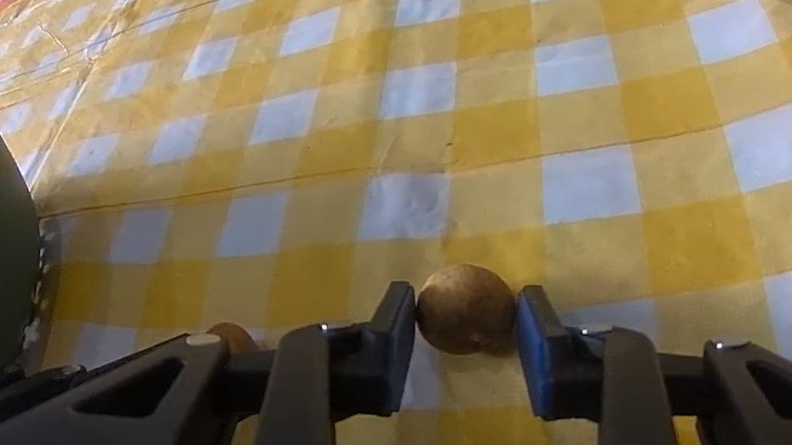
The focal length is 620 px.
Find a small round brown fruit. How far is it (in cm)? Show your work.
Pixel: (465, 303)
Edges: (466, 265), (466, 354)
Apparent size = 354 − 265 = 89 px
True size ≈ 2.2 cm
Distance = focal length × true size / apparent size = 620 × 2.2 / 89 = 15.3 cm
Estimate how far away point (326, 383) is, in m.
0.08
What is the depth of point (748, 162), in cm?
17.9
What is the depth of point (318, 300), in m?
0.19
